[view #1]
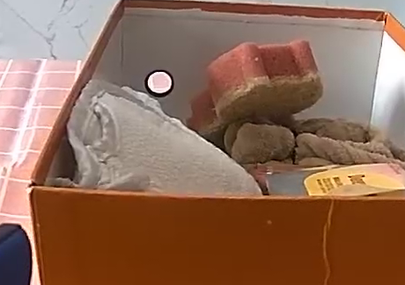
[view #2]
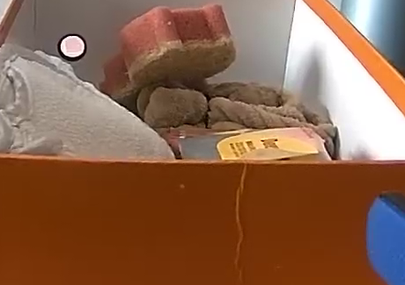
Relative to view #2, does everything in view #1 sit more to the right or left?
Right
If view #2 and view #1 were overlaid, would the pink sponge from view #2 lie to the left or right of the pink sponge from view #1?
Left
